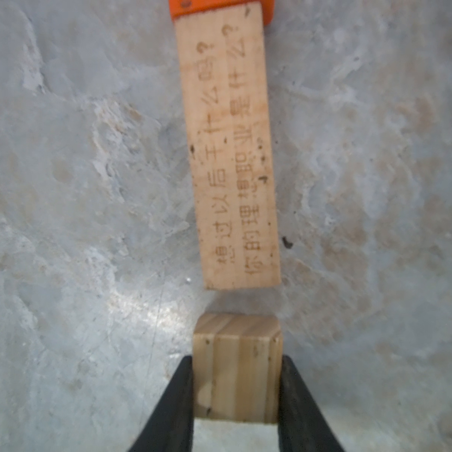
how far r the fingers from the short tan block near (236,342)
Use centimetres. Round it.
2 centimetres
